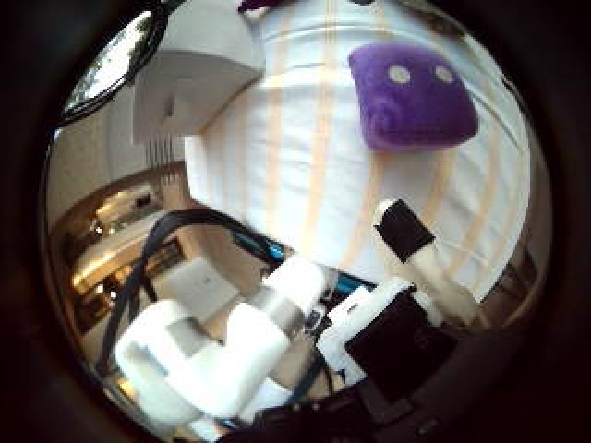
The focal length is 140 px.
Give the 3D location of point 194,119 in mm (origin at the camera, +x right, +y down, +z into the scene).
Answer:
(-178, -176, 181)

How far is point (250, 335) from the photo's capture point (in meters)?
0.132

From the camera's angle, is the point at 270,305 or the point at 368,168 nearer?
the point at 368,168

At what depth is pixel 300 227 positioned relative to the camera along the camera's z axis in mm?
198

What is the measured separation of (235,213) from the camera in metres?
0.275

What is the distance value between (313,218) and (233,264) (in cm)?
262.2

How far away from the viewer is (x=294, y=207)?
7.50 inches

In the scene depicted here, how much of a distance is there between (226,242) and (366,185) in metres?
2.427

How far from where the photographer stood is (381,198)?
128 mm

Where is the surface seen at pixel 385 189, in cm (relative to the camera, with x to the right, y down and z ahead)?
(8.9, -2.8, 12.2)

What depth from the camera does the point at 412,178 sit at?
10.4cm

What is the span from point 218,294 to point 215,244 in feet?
4.015

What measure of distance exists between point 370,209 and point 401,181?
4.3 centimetres

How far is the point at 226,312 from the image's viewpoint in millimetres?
2407

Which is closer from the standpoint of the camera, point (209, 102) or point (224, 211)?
point (209, 102)

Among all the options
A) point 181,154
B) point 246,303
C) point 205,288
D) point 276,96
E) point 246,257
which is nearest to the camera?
point 276,96

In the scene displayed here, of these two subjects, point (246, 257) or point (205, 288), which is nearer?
point (246, 257)

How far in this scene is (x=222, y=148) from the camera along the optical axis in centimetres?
22.7

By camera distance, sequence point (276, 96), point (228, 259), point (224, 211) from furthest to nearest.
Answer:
point (228, 259) → point (224, 211) → point (276, 96)

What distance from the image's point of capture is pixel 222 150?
0.753ft

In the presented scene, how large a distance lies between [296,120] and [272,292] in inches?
8.87

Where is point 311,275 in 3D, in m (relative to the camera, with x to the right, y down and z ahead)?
(0.027, 0.096, 0.221)

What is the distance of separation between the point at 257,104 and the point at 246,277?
8.417 feet
